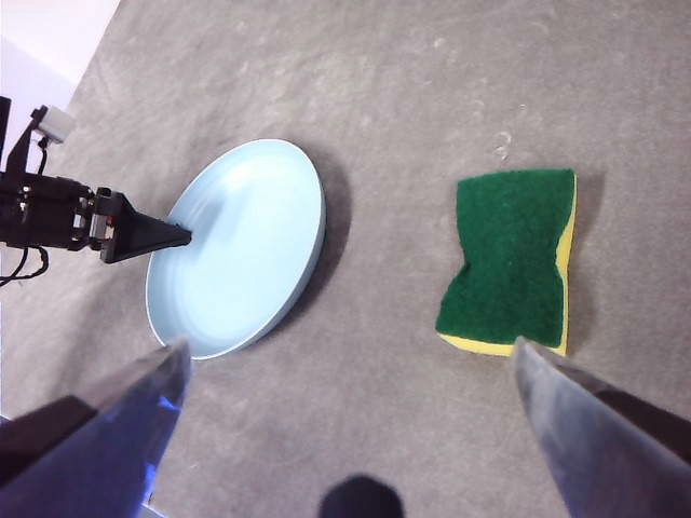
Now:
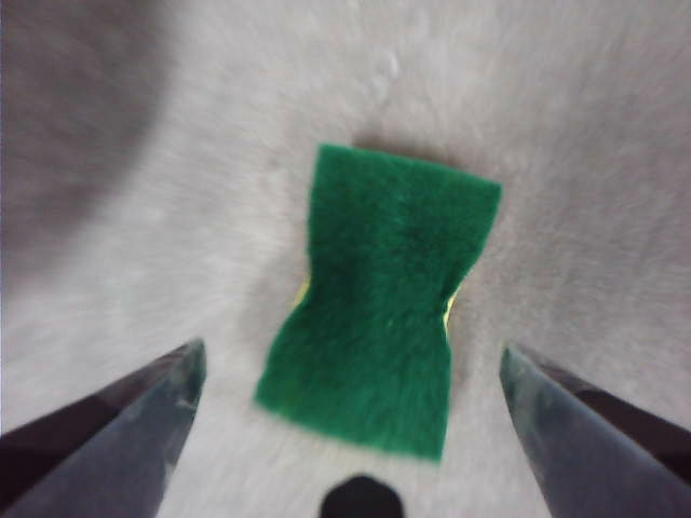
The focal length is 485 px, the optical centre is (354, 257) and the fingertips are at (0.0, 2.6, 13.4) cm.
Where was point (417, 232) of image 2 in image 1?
[519, 209]
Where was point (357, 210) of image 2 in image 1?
[481, 207]
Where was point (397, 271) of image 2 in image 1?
[511, 235]
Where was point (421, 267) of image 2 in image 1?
[527, 229]
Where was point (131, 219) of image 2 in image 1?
[367, 263]
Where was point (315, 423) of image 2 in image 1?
[474, 334]
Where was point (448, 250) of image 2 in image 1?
[544, 216]
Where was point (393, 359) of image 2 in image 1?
[516, 285]
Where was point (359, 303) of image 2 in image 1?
[490, 260]
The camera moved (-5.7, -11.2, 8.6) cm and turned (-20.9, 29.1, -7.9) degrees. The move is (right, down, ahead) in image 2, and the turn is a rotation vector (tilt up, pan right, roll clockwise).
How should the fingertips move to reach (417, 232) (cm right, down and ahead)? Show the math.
In image 1: (519, 209)
Lens distortion: small
Corrected for the turn = (519, 209) rotated by (20.9, -29.1, 7.9) degrees = (286, 26)
Shift in y = 26 - 232 = -206 px
Pixels from centre = 26 - 257 = -231 px
Depth = (focal length × move down - pixels from centre × move ahead) / shift = (485 × (-11.2) - (-231) × 8.6) / (-206) = (-5432 - (-1986.6)) / (-206) = -3445.4 / (-206) = 16.7 cm
Right of the camera = (x - centre x) × depth / focal length = (417 - 354) × 16.7 / 485 = 2.2 cm
Down from the camera = (y - centre y) × depth / focal length = (232 - 257) × 16.7 / 485 = -0.9 cm
From the fingertips = (right, down, depth) - fingertips = (2.2, -0.9, 16.7) - (0.0, 2.6, 13.4) = (2.2, -3.5, 3.3) cm
Between the fingers? no
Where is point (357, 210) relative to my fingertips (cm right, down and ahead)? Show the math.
In image 1: (481, 207)
Lens distortion: small
Corrected for the turn = (481, 207) rotated by (20.9, -29.1, 7.9) degrees = (247, 12)
Shift in y = 12 - 210 = -198 px
Pixels from centre = 12 - 257 = -245 px
Depth = (focal length × move down - pixels from centre × move ahead) / shift = (485 × (-11.2) - (-245) × 8.6) / (-198) = (-5432 - (-2107)) / (-198) = -3325 / (-198) = 16.8 cm
Right of the camera = (x - centre x) × depth / focal length = (357 - 354) × 16.8 / 485 = 0.1 cm
Down from the camera = (y - centre y) × depth / focal length = (210 - 257) × 16.8 / 485 = -1.6 cm
From the fingertips = (right, down, depth) - fingertips = (0.1, -1.6, 16.8) - (0.0, 2.6, 13.4) = (0.1, -4.2, 3.4) cm
Between the fingers? no
